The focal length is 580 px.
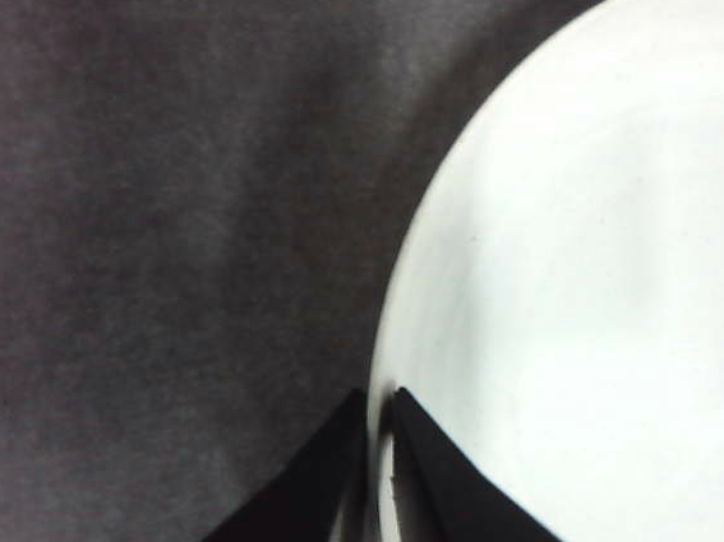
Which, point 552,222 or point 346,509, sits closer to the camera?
point 346,509

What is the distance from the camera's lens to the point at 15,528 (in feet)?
0.413

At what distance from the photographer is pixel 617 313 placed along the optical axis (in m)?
0.145

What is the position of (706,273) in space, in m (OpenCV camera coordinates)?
(0.090, 0.001, 0.150)

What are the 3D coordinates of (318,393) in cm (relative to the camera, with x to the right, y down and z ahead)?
(-1.0, 2.9, 13.6)

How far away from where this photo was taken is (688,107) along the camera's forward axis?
0.141 meters

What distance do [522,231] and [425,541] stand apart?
7.7cm

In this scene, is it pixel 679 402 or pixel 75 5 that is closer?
pixel 75 5

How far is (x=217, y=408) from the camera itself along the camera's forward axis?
5.20 inches

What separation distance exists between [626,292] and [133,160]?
12.1cm

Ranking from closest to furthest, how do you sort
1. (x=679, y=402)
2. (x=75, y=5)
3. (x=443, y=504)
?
(x=443, y=504), (x=75, y=5), (x=679, y=402)

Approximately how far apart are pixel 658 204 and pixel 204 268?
0.368ft

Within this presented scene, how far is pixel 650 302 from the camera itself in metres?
0.147

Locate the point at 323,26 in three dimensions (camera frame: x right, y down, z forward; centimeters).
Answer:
(-0.9, -5.6, 13.3)

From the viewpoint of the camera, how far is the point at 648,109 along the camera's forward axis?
0.138m

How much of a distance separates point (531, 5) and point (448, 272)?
71mm

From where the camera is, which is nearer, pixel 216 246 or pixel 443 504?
pixel 443 504

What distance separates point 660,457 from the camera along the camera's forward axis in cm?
14.9

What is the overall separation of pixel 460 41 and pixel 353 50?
2.6 centimetres

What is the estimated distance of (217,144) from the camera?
0.130 m

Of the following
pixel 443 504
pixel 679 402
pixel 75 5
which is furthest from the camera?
pixel 679 402

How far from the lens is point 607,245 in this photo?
14.3 cm

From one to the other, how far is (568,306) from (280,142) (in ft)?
0.263
